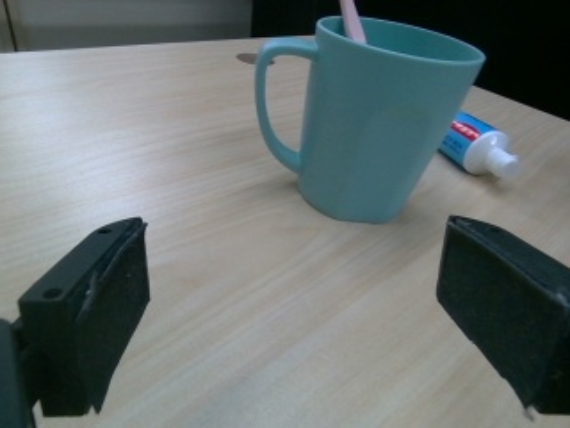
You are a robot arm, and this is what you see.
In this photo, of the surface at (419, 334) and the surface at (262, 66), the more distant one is the surface at (262, 66).
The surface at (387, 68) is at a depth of 177 millimetres.
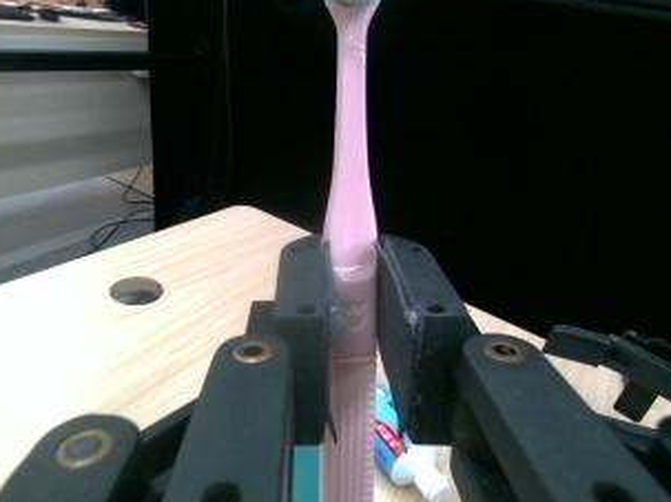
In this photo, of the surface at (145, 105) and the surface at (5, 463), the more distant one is the surface at (145, 105).
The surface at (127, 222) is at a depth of 1865 millimetres.
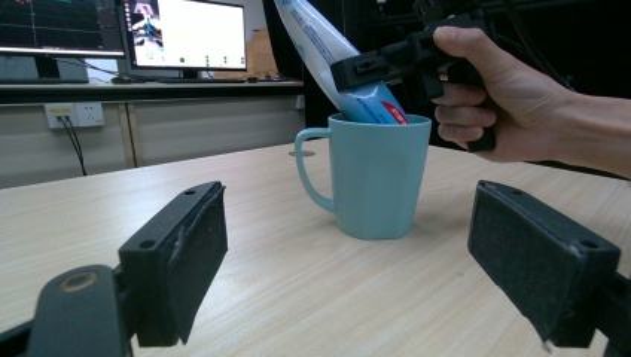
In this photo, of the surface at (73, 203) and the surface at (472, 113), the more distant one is the surface at (73, 203).
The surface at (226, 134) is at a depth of 1643 millimetres.
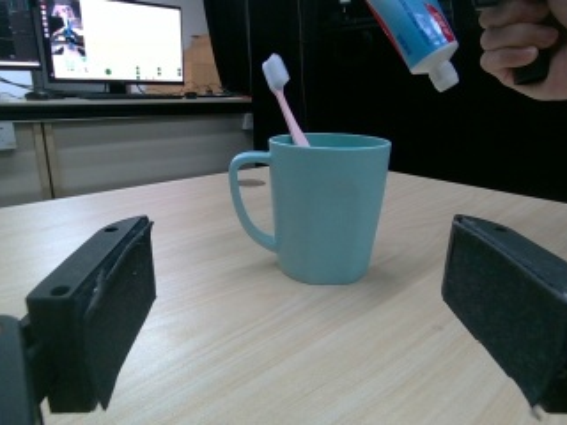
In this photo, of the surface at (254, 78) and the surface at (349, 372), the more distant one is the surface at (254, 78).
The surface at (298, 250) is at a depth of 276 millimetres.
